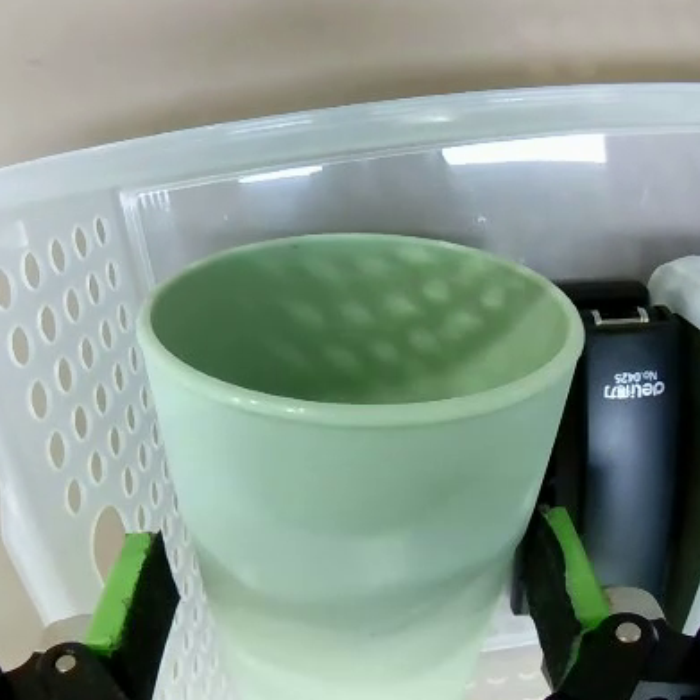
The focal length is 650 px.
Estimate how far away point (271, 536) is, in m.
0.11
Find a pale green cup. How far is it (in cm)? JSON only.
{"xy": [358, 387], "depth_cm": 14.0}
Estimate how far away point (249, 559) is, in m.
0.11
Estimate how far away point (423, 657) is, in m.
0.12
